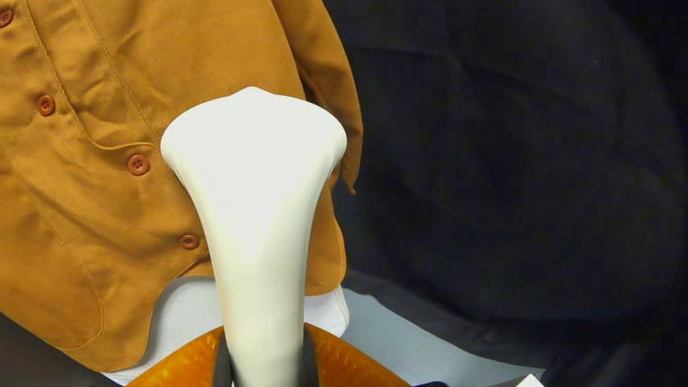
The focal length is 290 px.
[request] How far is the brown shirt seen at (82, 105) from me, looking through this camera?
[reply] 4.5 inches
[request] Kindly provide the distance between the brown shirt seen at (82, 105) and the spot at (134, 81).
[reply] 1.5 inches
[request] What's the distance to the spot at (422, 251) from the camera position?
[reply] 35.0 inches
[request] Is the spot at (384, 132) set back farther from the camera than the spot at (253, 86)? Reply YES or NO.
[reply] YES
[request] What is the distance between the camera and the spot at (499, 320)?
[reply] 32.1 inches
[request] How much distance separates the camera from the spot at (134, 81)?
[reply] 5.1 inches
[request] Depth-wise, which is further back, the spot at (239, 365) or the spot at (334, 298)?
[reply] the spot at (334, 298)
